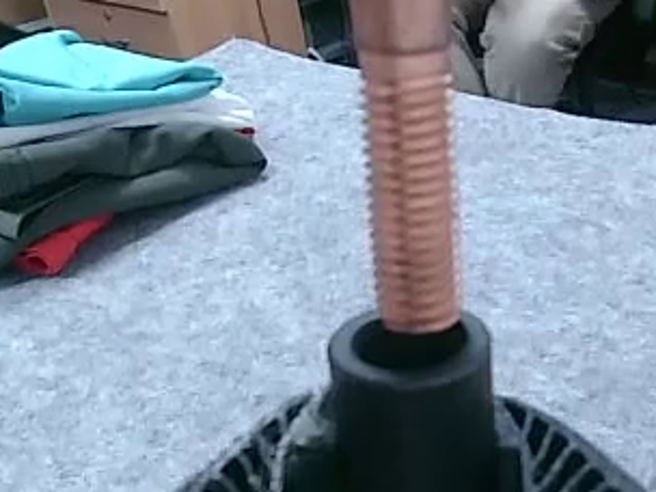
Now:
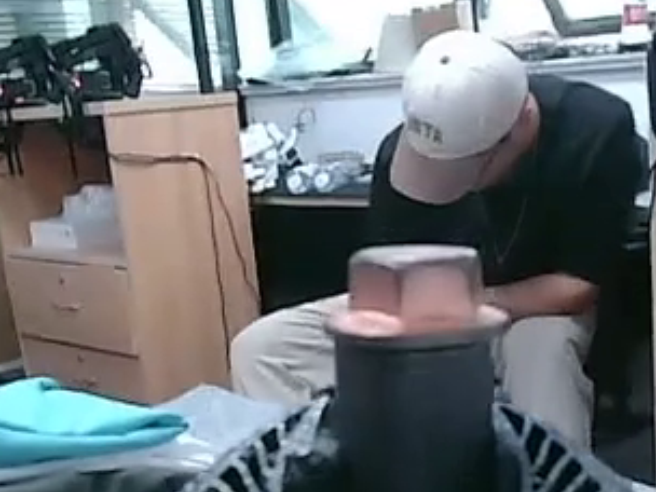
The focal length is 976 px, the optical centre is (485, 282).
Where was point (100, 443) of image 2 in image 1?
[131, 97]
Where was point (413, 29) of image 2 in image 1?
out of view
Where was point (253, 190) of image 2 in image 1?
out of view
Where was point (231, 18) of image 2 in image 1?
out of view
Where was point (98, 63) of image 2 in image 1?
out of view
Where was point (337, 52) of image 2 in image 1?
out of view
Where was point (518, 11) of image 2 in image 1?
out of view
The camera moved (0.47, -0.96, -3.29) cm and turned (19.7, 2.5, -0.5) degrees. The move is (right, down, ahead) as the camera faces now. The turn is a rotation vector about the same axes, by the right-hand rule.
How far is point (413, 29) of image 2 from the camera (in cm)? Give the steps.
Same point in image 1: out of view, so can't triangulate
Depth ≈ 254.2 cm
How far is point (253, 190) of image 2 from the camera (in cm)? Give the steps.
Same point in image 1: out of view, so can't triangulate
Depth ≈ 234.1 cm
